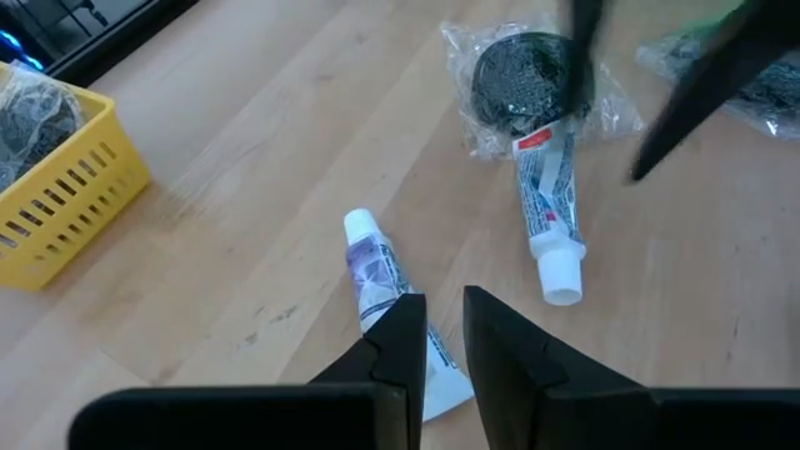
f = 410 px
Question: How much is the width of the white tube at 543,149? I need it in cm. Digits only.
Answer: 2.3

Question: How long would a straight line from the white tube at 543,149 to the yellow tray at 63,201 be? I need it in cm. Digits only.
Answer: 25.5

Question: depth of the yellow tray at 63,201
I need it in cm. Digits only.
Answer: 21.6

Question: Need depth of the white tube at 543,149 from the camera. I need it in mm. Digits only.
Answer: 202

